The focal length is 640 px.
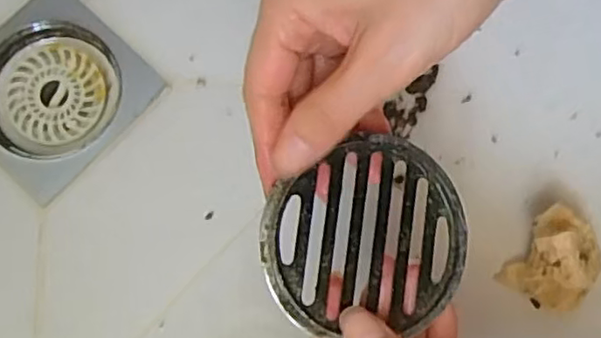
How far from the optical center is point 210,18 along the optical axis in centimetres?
37.4

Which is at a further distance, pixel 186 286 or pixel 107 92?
pixel 107 92

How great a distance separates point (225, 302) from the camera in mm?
337

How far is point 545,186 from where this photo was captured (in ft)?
1.16

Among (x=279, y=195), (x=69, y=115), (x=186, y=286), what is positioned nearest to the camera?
(x=279, y=195)

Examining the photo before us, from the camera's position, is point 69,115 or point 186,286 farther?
point 69,115

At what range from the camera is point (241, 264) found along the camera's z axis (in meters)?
0.34

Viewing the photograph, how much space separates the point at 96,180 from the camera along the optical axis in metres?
0.35

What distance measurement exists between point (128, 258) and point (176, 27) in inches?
5.41

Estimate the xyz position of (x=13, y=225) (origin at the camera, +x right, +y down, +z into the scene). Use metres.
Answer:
(-0.157, 0.031, 0.343)

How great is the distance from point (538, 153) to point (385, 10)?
0.651 ft

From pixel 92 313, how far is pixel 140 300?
0.087ft

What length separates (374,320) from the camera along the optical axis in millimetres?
231

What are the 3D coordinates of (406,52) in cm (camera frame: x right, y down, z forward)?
(3.2, -3.6, 19.5)

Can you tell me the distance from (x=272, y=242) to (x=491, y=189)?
0.17 m

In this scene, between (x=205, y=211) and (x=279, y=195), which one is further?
(x=205, y=211)

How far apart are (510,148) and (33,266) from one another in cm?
26.9

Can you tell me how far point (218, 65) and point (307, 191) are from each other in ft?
0.51

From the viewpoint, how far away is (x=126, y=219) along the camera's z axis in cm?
34.5

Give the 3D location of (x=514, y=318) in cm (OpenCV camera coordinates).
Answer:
(11.4, 7.9, 34.5)

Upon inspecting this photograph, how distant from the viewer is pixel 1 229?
0.34m

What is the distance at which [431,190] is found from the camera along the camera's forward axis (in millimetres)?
249

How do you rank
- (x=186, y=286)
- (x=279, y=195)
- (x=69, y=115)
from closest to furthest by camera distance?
(x=279, y=195), (x=186, y=286), (x=69, y=115)
